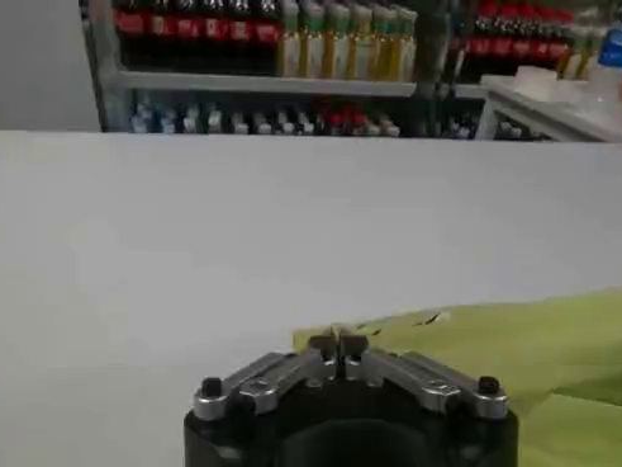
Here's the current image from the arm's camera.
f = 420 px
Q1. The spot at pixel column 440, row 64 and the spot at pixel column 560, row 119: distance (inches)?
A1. 17 in.

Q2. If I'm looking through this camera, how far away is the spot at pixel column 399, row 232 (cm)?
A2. 39 cm.

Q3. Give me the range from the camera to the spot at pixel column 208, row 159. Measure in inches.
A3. 20 in.

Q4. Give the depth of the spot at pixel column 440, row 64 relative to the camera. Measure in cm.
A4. 119 cm.

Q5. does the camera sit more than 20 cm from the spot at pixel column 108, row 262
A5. Yep.

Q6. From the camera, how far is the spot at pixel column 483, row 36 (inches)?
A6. 51 in.

